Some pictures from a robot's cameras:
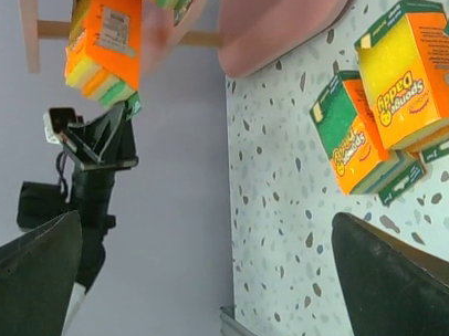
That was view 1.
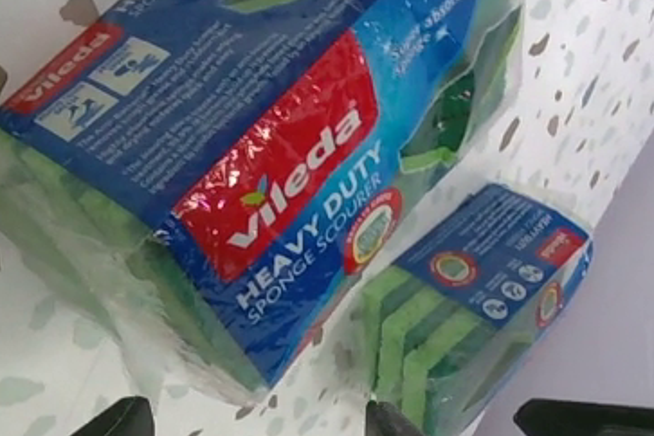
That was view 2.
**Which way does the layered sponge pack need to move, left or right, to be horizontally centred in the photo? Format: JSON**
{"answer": "right"}

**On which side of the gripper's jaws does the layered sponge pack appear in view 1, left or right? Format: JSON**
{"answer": "left"}

